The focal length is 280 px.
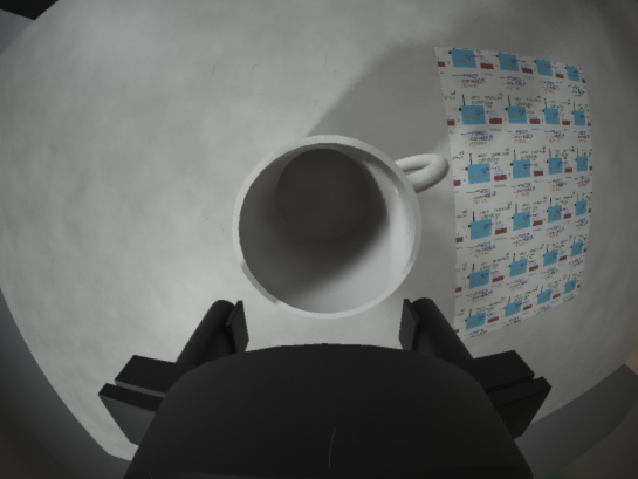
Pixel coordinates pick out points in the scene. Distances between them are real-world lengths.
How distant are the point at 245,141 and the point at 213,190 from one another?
0.159 feet

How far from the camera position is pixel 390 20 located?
0.581 feet

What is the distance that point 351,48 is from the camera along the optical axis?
0.611 ft

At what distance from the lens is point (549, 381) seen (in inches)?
12.32

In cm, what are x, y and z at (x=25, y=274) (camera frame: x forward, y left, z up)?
(24.7, 43.4, -5.5)

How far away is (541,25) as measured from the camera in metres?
0.164

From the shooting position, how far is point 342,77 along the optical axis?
0.637 feet

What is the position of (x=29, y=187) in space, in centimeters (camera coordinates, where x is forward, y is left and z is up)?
(21.2, 36.3, 5.9)

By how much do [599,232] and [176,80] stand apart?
1.673 feet

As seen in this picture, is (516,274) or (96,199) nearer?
(96,199)

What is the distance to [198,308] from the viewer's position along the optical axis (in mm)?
254

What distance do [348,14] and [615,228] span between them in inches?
17.04

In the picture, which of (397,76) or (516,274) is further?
(516,274)

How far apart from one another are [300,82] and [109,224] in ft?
0.741

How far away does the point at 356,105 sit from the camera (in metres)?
0.201

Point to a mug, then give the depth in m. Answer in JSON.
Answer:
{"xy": [331, 224], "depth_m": 0.226}

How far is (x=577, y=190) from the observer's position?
0.718 feet
